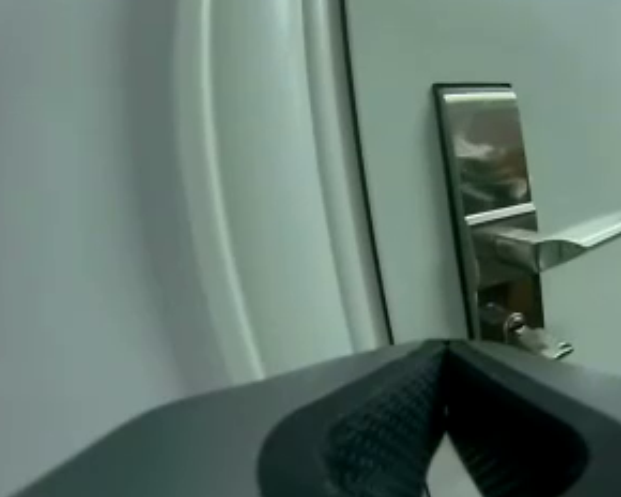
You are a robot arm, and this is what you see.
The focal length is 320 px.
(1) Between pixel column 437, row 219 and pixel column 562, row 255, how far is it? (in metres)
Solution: About 0.088 metres.
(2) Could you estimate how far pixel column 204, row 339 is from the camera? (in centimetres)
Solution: About 21.7 centimetres.
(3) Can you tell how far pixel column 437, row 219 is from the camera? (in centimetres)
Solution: About 21.0 centimetres.
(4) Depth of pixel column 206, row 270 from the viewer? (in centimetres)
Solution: About 20.2 centimetres.
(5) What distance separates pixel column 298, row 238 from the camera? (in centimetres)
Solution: About 20.6 centimetres.
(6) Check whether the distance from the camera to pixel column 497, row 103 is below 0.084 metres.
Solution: No.
